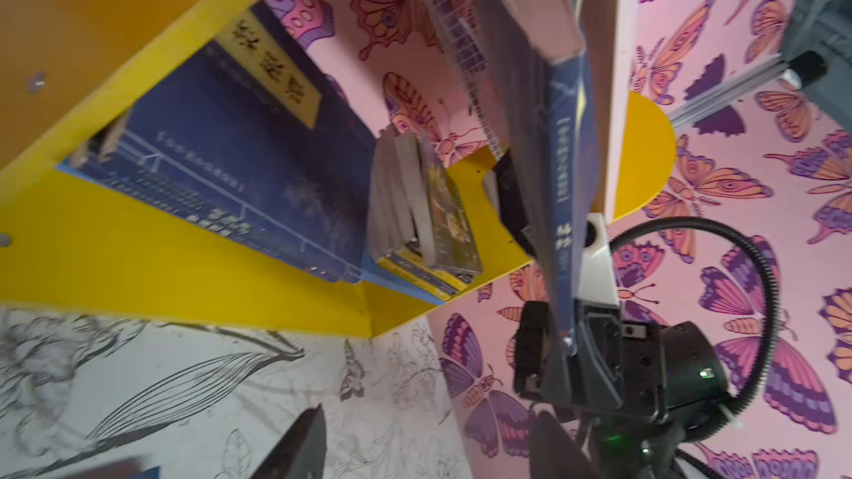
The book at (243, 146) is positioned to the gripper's left.
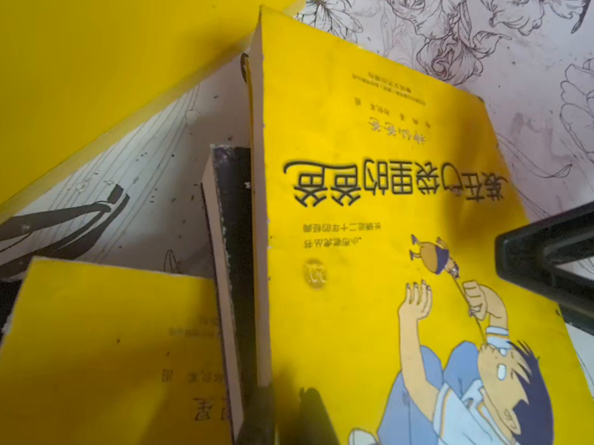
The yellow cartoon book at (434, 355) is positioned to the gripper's right.
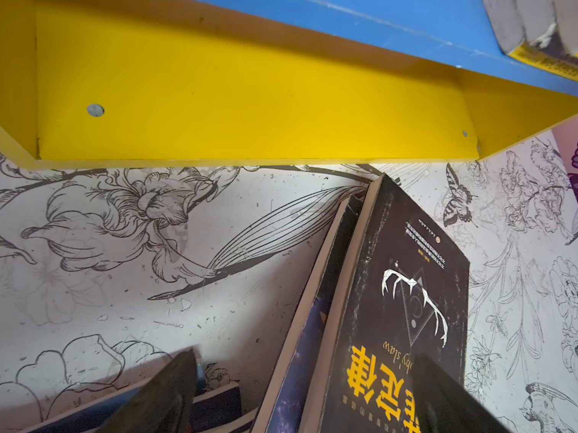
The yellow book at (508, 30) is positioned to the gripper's right.
